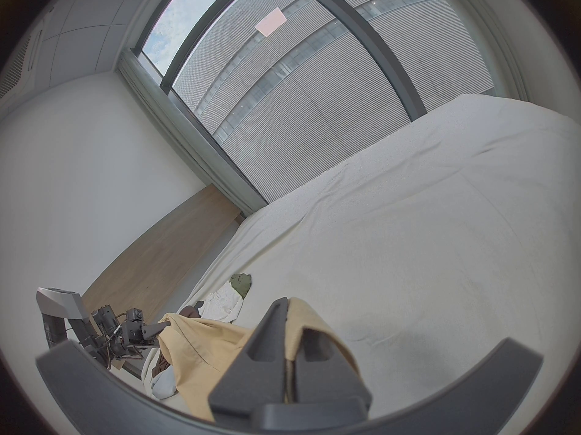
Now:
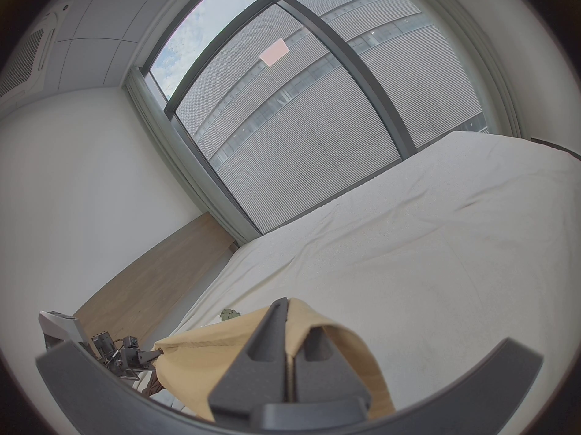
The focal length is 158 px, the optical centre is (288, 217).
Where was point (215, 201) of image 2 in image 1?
[219, 173]
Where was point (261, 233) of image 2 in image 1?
[268, 202]
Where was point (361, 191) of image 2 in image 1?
[371, 151]
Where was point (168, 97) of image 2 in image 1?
[163, 73]
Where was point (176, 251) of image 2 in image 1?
[182, 224]
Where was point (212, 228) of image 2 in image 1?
[218, 200]
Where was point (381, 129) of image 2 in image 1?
[388, 92]
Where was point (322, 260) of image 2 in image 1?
[336, 213]
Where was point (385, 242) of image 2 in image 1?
[403, 188]
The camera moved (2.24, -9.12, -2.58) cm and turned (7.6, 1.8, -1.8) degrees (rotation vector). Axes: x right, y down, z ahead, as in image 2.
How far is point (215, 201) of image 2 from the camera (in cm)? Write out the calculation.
In image 1: (219, 173)
Lens distortion: small
Without the rotation = (219, 173) rotated by (-7.6, -1.8, 1.8) degrees = (216, 192)
Parallax in y = 192 − 201 = -9 px, too small to triangulate
Depth ≈ 129.1 cm
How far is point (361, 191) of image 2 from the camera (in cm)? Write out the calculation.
In image 1: (371, 151)
Lens distortion: too large to triangulate
Depth ≈ 83.0 cm
